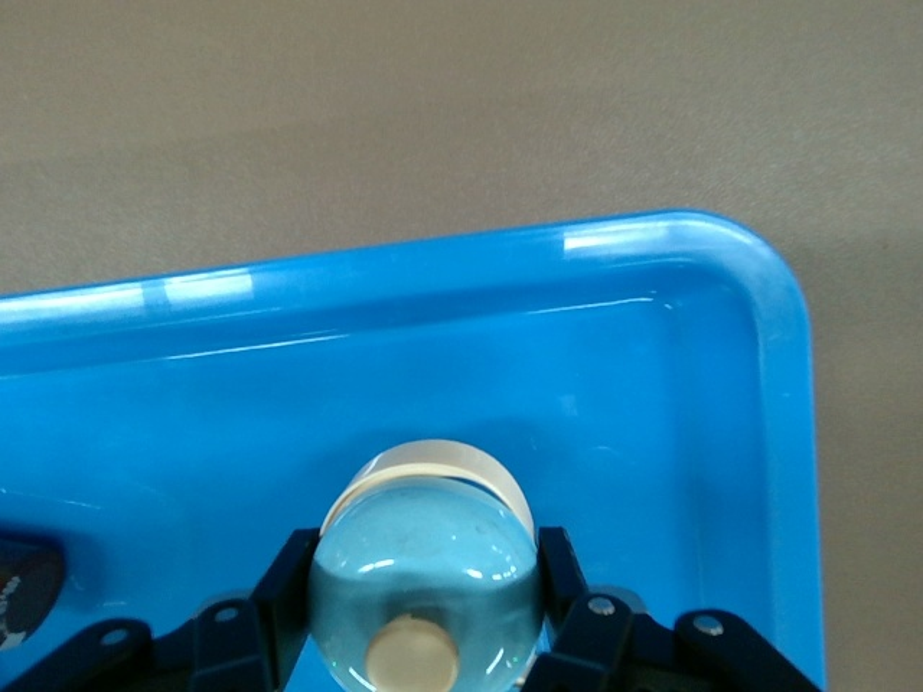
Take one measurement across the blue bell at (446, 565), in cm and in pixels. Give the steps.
True size ≈ 5.3 cm
Endpoints: (312, 565), (538, 565)
Size in pixels = 538 - 312 = 226 px
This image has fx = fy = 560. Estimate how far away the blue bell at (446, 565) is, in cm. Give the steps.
Distance = focal length * true size / size in pixels = 560 * 5.3 / 226 = 13.1 cm
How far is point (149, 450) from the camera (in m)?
0.186
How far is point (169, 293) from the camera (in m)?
0.146
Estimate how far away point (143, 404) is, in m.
0.183
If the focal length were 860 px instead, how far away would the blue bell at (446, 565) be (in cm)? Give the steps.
Distance = focal length * true size / size in pixels = 860 * 5.3 / 226 = 20.2 cm
